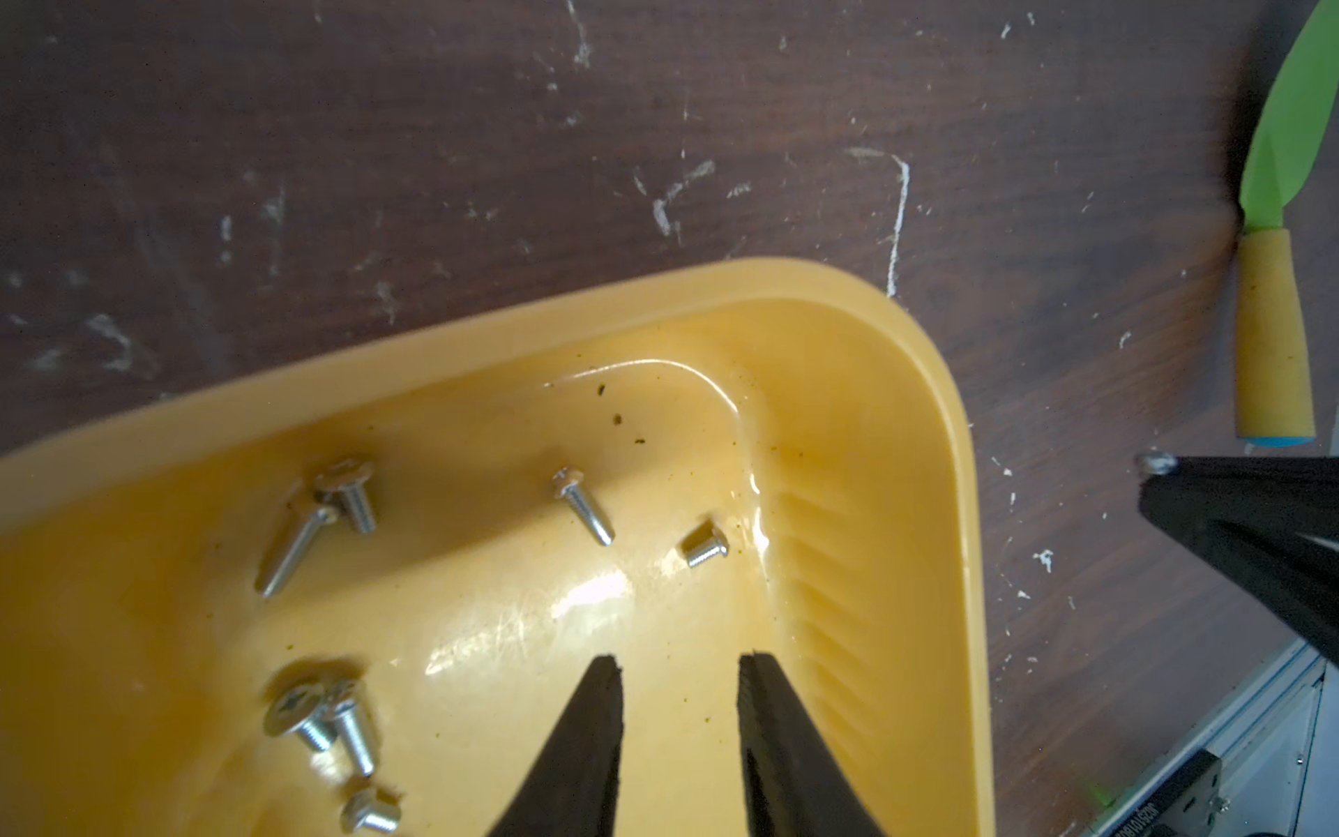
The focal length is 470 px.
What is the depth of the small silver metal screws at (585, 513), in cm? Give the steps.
Real size ~ 2.3 cm
Endpoints: (562, 469), (603, 545)
Apparent size = sqrt((603 - 562)**2 + (545 - 469)**2) = 86 px
Depth = focal length * real size / apparent size = 470 * 2.3 / 86 = 12.6 cm
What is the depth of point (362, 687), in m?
0.116
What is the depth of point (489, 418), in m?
0.118
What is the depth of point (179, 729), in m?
0.100
